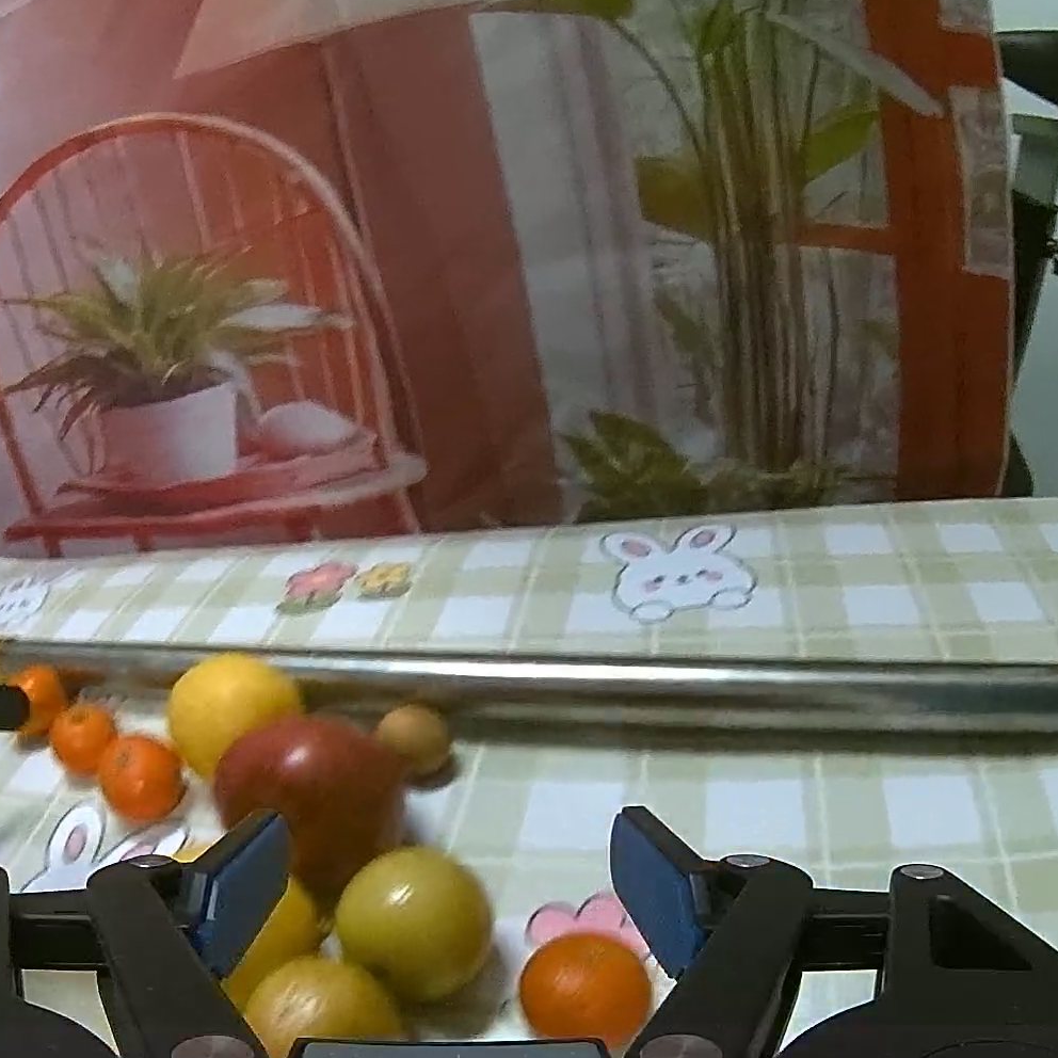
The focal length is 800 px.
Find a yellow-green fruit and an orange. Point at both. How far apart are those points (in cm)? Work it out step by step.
Yellow-green fruit: at (411, 917), depth ≈ 20.9 cm
Orange: at (139, 773), depth ≈ 30.5 cm
Difference in the image plane ≈ 11.7 cm
Depth difference = 30.5 − 20.9 = 9.6 cm
Straight-line distance = √(difference in the image plane² + depth difference²) = √(11.7² + 9.6²) = 15.1 cm
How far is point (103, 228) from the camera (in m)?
0.55
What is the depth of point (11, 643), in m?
0.42
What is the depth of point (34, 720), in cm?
36.9
